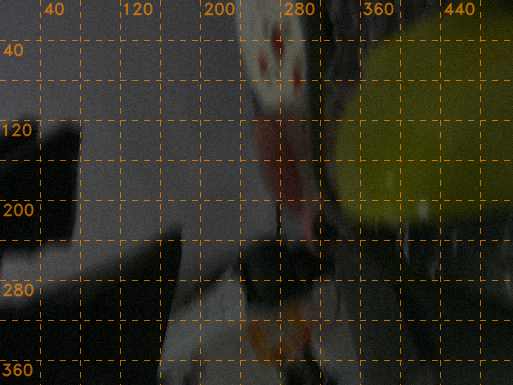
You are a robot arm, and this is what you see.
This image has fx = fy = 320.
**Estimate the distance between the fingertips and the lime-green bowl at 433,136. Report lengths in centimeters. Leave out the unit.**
8.5

